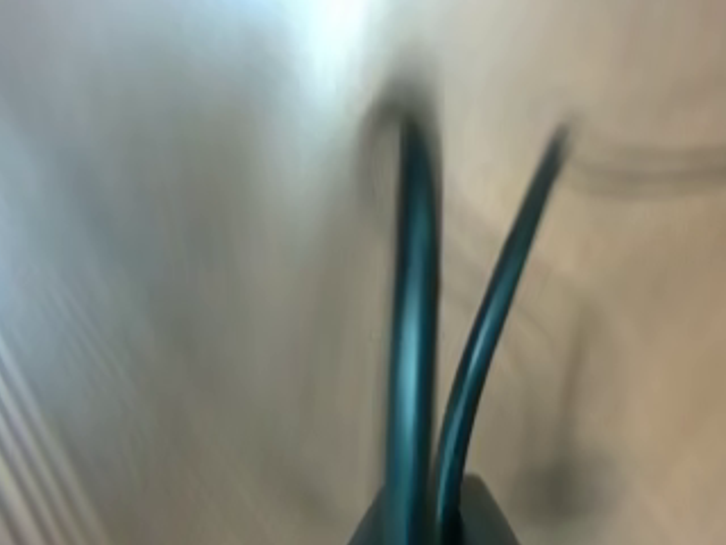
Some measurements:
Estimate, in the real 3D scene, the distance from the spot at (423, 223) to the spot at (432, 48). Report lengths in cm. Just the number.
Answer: 5.9
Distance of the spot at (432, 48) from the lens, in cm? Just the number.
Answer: 23.8
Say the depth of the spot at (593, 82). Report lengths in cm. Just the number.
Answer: 23.6
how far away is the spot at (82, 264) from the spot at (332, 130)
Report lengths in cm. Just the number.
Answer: 8.4
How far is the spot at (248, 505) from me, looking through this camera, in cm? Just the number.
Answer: 21.4
